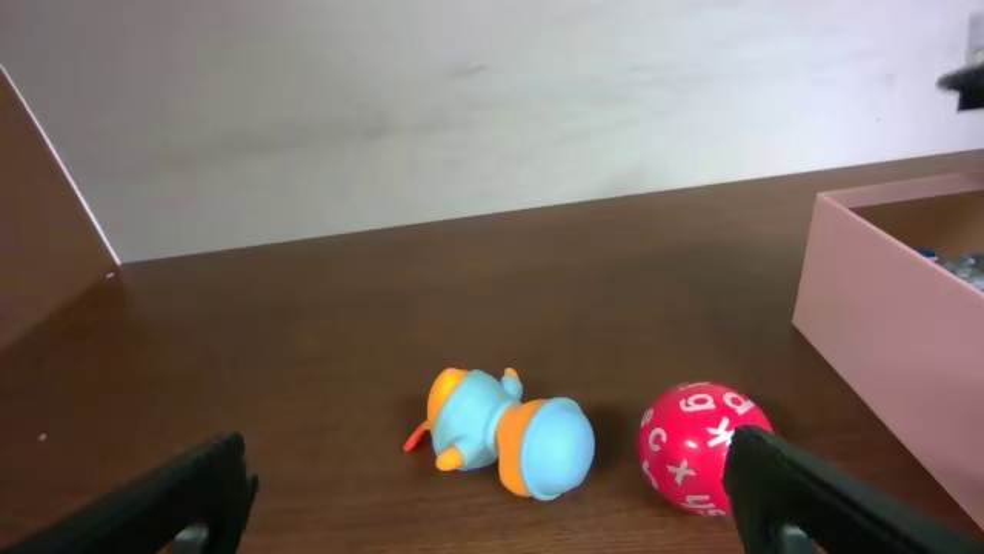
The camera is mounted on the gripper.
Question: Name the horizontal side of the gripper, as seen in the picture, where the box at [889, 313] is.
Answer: Right.

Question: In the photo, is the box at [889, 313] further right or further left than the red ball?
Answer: Right.

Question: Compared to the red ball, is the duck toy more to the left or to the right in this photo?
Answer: Left.

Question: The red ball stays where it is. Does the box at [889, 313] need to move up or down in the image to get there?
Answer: Down.

